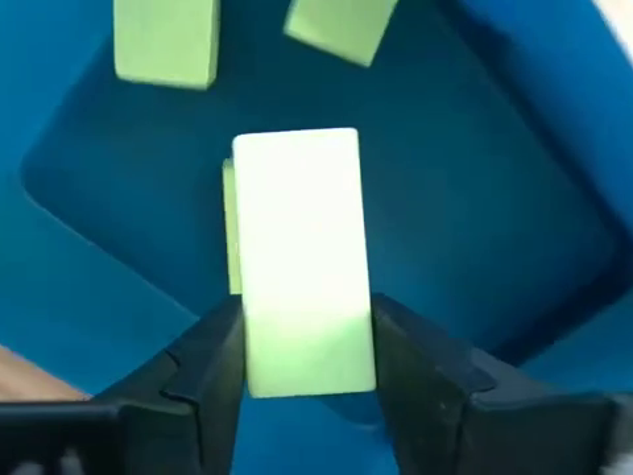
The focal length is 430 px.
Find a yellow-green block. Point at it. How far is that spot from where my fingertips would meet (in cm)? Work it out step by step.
Where the fingertips would meet: at (307, 312), depth ≈ 10.9 cm
Yellow-green block: at (166, 28), depth ≈ 12.9 cm
Forward = object depth - fingertip depth = 12.9 - 10.9 = 2.0 cm
Right of the fingertips ≈ -4.1 cm
Down from the fingertips ≈ -8.3 cm
Straight-line distance = √(forward² + right² + down²) = √(2.0² + (-4.1)² + (-8.3)²) = 9.5 cm
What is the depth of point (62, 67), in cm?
15.5
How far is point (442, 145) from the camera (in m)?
0.181
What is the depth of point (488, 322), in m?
0.223
